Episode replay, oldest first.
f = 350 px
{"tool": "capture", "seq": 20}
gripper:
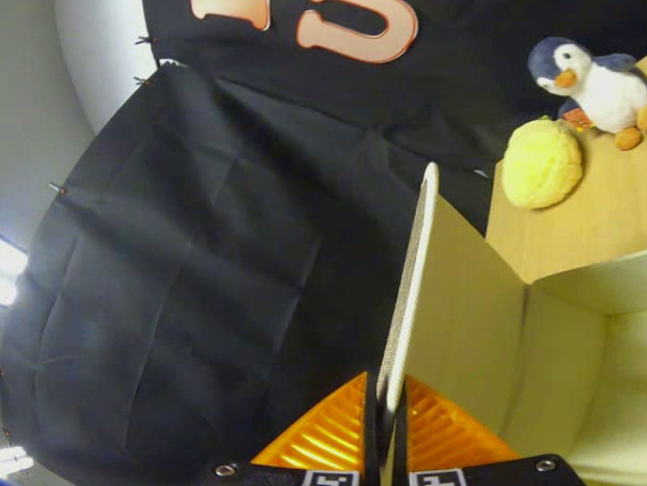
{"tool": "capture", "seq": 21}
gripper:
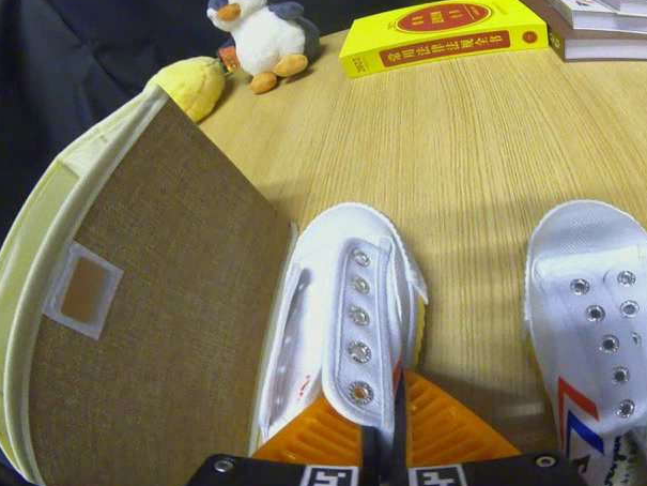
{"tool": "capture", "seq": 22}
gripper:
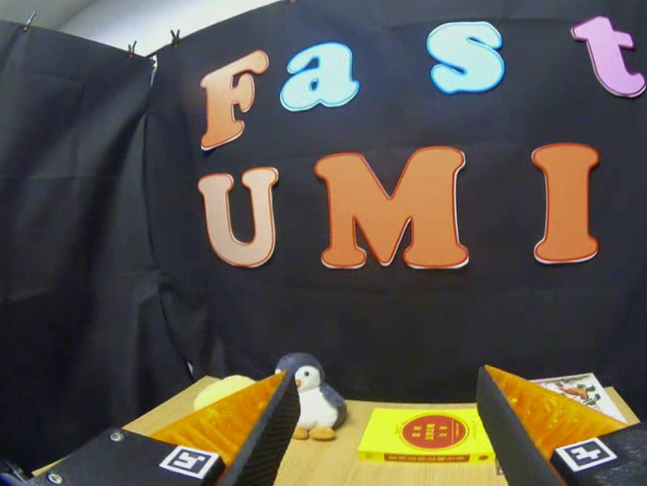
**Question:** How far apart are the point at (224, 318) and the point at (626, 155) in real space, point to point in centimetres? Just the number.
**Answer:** 130.7

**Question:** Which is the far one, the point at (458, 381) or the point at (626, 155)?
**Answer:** point at (458, 381)

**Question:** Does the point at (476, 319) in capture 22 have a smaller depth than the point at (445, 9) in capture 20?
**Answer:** nope

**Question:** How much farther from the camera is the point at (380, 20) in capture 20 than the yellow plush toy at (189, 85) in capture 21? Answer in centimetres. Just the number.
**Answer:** 18.9

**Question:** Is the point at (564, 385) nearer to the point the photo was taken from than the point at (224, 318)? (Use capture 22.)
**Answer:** yep

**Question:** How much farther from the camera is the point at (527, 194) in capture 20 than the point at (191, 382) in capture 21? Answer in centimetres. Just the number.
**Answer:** 35.2

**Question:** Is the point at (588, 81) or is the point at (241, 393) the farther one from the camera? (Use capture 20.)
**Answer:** point at (241, 393)

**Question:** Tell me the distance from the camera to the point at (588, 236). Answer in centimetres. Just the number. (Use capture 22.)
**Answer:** 64.2

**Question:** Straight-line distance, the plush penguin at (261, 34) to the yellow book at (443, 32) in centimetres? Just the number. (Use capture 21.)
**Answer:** 27.5

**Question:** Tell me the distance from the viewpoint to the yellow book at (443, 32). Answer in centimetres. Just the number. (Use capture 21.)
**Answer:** 33.2

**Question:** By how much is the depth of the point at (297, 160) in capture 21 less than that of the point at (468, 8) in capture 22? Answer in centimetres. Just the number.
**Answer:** 32.6

